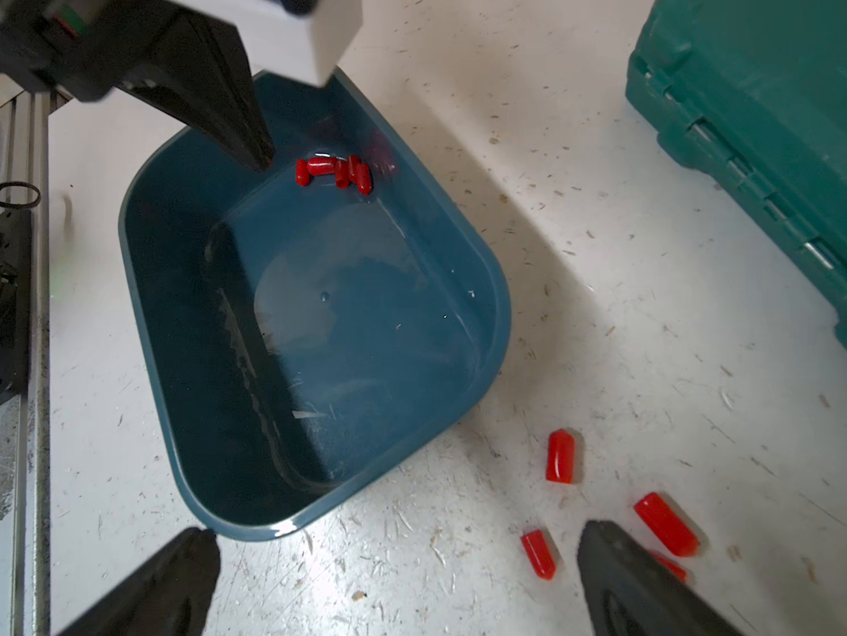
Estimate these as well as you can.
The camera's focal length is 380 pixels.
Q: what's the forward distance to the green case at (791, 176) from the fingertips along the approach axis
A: about 0.114 m
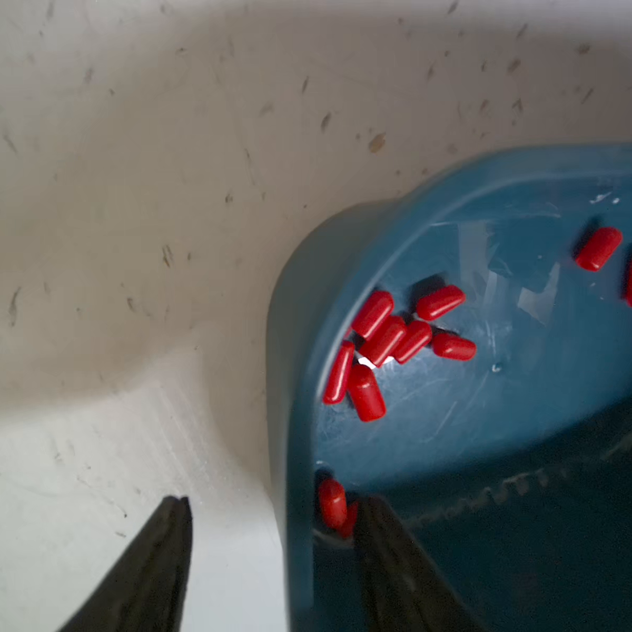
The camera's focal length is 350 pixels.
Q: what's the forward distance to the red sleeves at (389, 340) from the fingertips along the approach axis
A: about 0.052 m
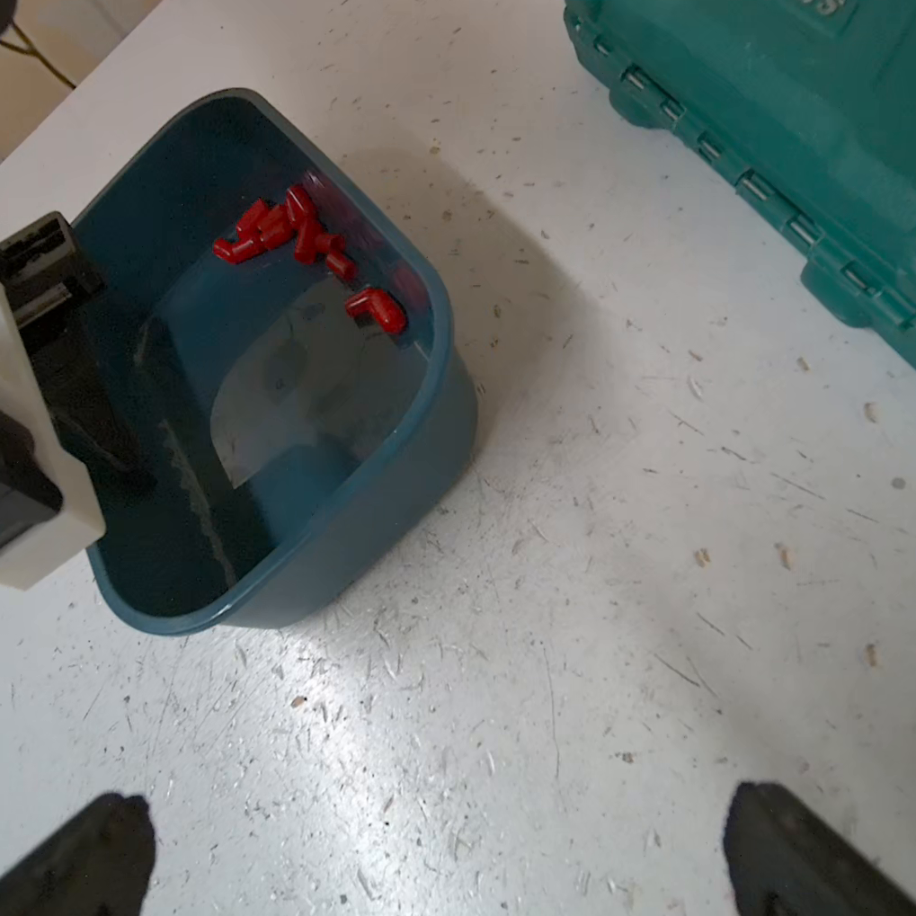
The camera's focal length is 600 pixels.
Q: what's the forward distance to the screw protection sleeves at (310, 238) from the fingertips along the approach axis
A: about 0.269 m
